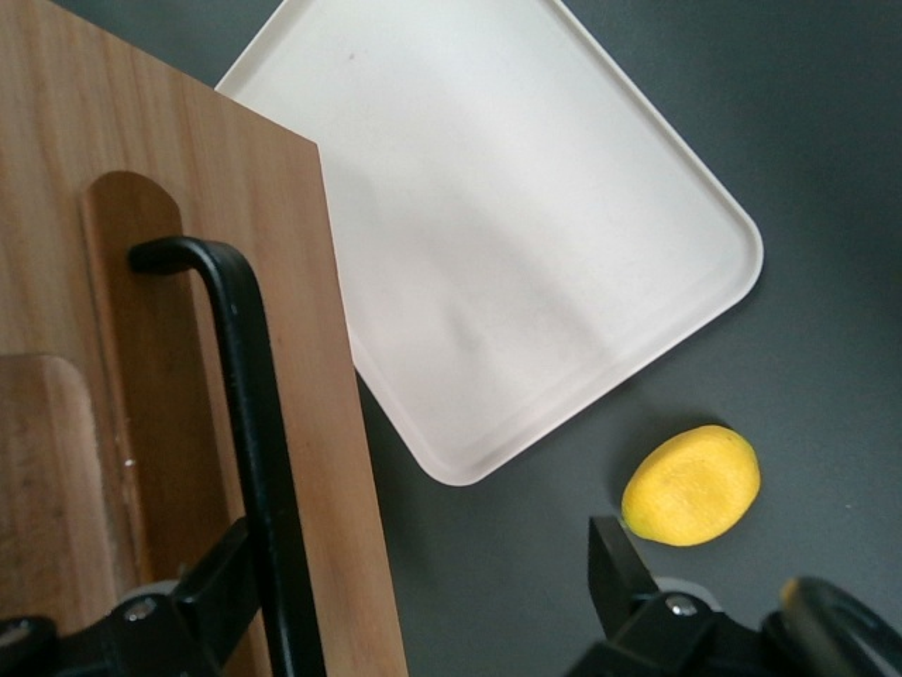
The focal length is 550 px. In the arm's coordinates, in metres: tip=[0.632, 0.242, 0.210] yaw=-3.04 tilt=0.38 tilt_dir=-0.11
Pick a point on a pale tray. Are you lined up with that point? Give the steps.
Pale tray: at (537, 239)
Spot straight below the gripper: (566, 400)
Error right in the picture ≈ -0.018 m
Error up in the picture ≈ 0.108 m
Picture right, in the arm's axes = (cos(yaw), sin(yaw)) = (cos(-3.04), sin(-3.04)) = (-0.995, -0.101)
Picture up, in the arm's axes = (-sin(yaw), cos(yaw)) = (0.101, -0.995)
Move = error right * picture right + error up * picture up = -0.018 * (-0.995, -0.101) + 0.108 * (0.101, -0.995) = (0.029, -0.106) m
Target = tip + move = (0.632, 0.242) + (0.029, -0.106) = (0.661, 0.136) m
Length of the move = sqrt(0.029^2 + (-0.106)^2) = 0.110 m
Lined up (within 0.02 m)? 0.110 >= 0.02, so no
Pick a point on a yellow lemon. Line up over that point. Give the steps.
Yellow lemon: at (696, 483)
Spot straight below the gripper: (566, 400)
Error right in the picture ≈ 0.080 m
Error up in the picture ≈ -0.037 m
Picture right, in the arm's axes = (cos(yaw), sin(yaw)) = (cos(-3.04), sin(-3.04)) = (-0.995, -0.101)
Picture up, in the arm's axes = (-sin(yaw), cos(yaw)) = (0.101, -0.995)
Move = error right * picture right + error up * picture up = 0.080 * (-0.995, -0.101) + (-0.037) * (0.101, -0.995) = (-0.083, 0.029) m
Target = tip + move = (0.632, 0.242) + (-0.083, 0.029) = (0.549, 0.271) m
Length of the move = sqrt((-0.083)^2 + 0.029^2) = 0.088 m
Lined up before moving (within 0.02 m)? 0.088 >= 0.02, so no
